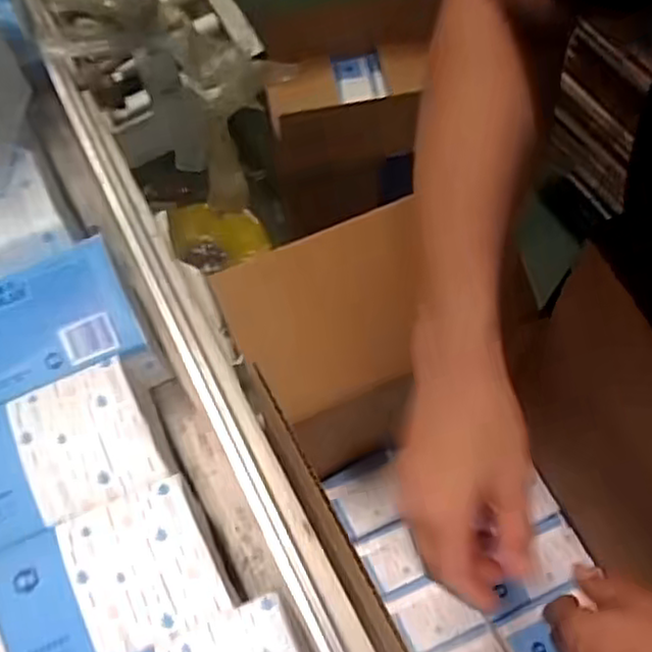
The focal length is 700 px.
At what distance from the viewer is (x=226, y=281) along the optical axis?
526 mm

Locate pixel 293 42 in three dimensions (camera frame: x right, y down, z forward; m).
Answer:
(-0.055, -0.467, 1.325)

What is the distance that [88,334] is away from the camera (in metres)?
0.432

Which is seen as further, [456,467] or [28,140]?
[28,140]

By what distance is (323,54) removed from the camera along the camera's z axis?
4.538ft

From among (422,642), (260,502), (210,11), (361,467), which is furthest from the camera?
(210,11)

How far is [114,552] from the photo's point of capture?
363 millimetres

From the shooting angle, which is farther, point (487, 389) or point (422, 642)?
point (422, 642)

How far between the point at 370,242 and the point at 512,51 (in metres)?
0.191

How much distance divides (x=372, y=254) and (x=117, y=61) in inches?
9.41

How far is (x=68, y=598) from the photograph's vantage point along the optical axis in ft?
1.164

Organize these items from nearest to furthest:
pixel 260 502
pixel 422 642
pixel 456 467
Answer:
pixel 456 467, pixel 260 502, pixel 422 642

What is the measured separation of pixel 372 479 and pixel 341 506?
0.042 metres

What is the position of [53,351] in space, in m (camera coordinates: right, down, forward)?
(-0.163, 0.019, 0.426)

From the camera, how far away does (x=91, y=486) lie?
0.385 m

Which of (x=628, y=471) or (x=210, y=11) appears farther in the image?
(x=210, y=11)

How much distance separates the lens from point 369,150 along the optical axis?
1.279m

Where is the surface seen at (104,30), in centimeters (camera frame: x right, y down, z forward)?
(-15.8, -20.4, 55.3)

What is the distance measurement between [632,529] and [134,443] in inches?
13.22

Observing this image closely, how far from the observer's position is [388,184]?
1.352m

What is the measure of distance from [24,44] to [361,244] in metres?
0.277

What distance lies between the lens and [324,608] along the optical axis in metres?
0.413

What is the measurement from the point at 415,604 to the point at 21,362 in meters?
0.408
